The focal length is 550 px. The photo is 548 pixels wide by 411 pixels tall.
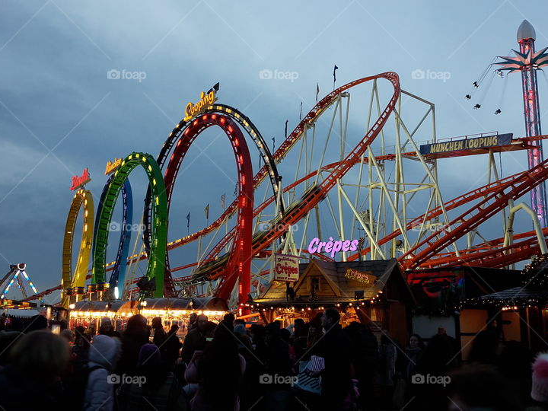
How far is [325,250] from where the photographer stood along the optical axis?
23669 millimetres

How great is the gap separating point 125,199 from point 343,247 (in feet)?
48.0

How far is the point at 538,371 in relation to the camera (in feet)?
9.07

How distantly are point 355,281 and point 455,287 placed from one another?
3288mm

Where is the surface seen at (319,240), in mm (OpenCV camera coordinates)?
(2008, 1572, 24291)

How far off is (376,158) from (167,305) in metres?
15.8

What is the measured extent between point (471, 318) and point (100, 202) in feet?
69.9

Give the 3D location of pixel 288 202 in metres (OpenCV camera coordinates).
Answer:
(0.77, -0.14, 28.63)

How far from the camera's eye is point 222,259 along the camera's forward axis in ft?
91.8

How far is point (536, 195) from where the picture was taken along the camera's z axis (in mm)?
49122

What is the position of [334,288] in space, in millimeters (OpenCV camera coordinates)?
(1543, 2109, 13976)

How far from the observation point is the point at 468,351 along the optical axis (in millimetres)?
4129

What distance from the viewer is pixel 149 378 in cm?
438

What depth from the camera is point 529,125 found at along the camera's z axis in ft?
161

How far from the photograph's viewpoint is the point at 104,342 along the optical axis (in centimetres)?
362

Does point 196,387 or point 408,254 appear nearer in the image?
point 196,387

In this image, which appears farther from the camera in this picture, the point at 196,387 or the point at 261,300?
the point at 261,300

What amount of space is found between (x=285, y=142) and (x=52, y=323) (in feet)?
56.0

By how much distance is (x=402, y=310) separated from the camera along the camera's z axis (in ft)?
48.6

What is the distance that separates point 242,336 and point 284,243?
19668mm

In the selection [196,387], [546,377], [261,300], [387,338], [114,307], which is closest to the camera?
[546,377]

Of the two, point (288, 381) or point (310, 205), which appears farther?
point (310, 205)

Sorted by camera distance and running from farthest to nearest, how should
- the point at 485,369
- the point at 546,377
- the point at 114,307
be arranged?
the point at 114,307, the point at 546,377, the point at 485,369
